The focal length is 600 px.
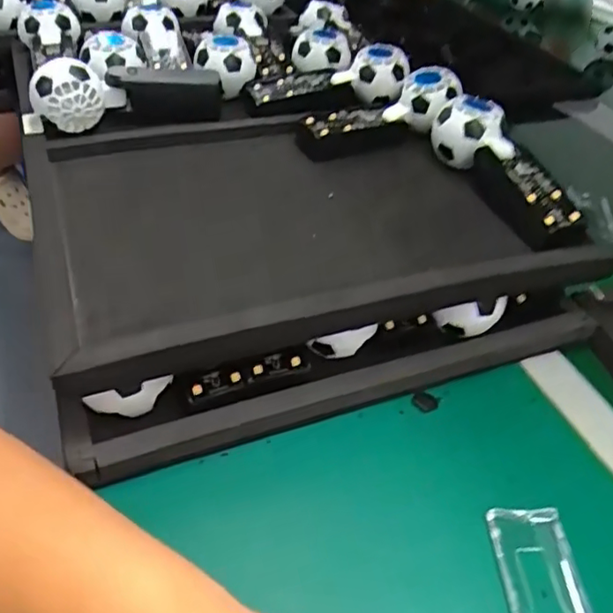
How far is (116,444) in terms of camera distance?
38.1cm

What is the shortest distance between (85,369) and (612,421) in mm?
365

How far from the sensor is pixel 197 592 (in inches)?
11.14

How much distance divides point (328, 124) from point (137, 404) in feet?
1.020

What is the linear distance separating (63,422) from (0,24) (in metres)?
0.582

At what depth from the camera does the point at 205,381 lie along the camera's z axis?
0.411m

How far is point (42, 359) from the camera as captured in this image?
5.839ft

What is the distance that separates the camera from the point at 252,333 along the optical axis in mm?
371

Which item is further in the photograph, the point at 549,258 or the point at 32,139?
the point at 32,139

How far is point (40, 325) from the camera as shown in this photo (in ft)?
5.555

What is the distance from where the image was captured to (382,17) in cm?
102.7

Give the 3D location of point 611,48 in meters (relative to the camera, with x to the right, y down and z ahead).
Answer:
(0.529, -0.448, 1.043)

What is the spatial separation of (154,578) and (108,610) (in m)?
0.028

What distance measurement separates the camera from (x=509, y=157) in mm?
515

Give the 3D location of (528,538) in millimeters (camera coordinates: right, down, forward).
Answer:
(138, 144, 373)

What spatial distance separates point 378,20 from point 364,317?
0.801 metres

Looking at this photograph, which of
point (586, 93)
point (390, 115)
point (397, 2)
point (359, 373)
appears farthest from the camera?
point (397, 2)

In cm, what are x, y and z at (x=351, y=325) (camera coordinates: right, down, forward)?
(3.0, 1.2, 40.3)

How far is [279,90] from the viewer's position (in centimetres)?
59.5

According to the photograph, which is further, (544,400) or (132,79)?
(132,79)

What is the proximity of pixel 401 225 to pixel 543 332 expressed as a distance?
14.3 cm

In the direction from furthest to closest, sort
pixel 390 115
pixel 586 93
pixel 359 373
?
pixel 586 93
pixel 390 115
pixel 359 373

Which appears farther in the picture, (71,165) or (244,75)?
(244,75)
